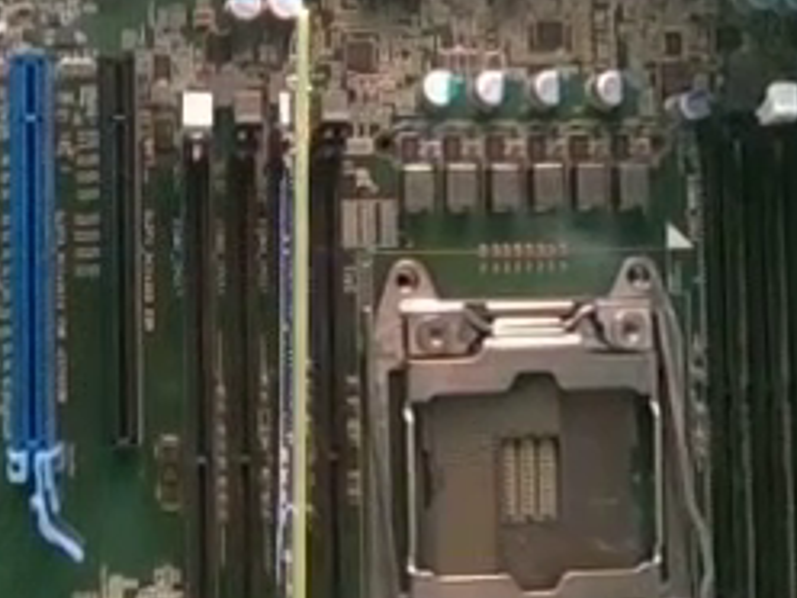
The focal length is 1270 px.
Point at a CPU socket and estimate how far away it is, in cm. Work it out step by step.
Pixel: (531, 535)
Endpoints: (369, 482), (688, 478)
Size in the image = √((688 − 369)² + (482 − 478)²) = 319 px
Physical size ≈ 7.7 cm
Distance = focal length × physical size / size in the image = 1270 × 7.7 / 319 = 30.7 cm
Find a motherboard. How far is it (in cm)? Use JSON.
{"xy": [94, 278], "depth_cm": 30.1}
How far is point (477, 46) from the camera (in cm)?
30.9
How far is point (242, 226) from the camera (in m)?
0.30
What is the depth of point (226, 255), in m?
0.30
